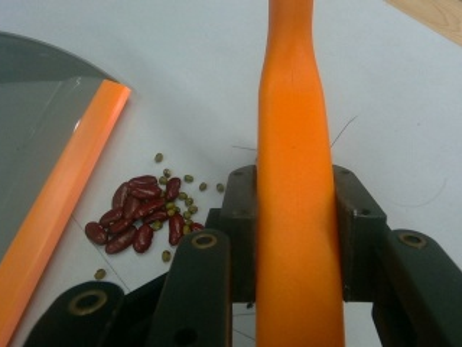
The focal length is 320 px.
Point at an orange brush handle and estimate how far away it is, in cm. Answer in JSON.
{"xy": [301, 321], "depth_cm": 7.4}
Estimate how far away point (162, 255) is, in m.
0.161
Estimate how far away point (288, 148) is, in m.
0.096
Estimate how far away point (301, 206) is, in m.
0.087
